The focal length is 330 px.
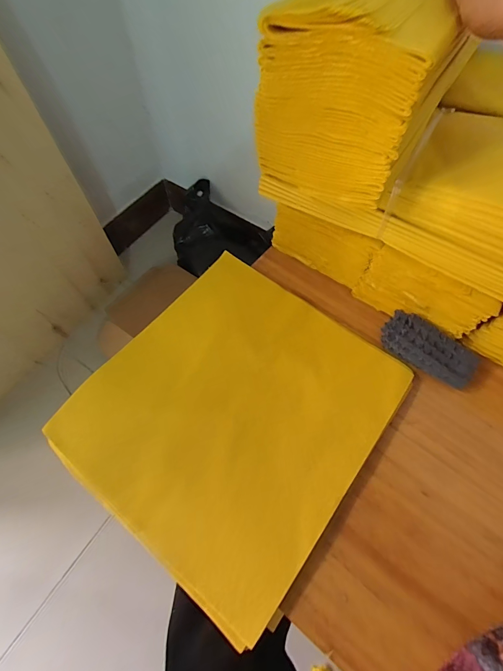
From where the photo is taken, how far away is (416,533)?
0.33 metres

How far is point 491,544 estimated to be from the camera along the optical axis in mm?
326

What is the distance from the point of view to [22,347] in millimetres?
911

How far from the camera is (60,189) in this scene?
0.72 meters

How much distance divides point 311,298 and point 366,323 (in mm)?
83

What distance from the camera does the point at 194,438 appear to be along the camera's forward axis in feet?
1.17

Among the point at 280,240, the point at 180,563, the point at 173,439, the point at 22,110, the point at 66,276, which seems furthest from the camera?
the point at 66,276

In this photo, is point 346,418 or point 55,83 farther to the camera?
point 55,83

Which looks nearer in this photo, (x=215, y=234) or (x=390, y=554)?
(x=390, y=554)

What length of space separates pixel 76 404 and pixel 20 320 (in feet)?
2.08

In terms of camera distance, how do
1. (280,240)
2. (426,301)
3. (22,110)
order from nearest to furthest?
(426,301) < (280,240) < (22,110)

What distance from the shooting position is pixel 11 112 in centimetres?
58.3

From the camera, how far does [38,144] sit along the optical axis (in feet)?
2.10

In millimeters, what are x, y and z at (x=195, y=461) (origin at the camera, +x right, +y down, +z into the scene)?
(-59, 132, 344)

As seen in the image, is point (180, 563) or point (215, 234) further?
point (215, 234)

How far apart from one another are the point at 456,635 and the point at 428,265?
0.36 m

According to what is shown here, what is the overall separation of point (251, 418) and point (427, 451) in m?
0.20

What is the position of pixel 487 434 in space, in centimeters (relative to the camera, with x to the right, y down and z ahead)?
(27.2, 11.4, 37.7)

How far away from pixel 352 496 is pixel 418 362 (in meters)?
0.18

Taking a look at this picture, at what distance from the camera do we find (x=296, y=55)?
0.27m

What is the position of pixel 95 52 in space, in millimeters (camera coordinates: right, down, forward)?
(-349, -633, 731)

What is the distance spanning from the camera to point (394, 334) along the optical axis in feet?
1.34

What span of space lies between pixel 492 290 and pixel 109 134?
3.091ft
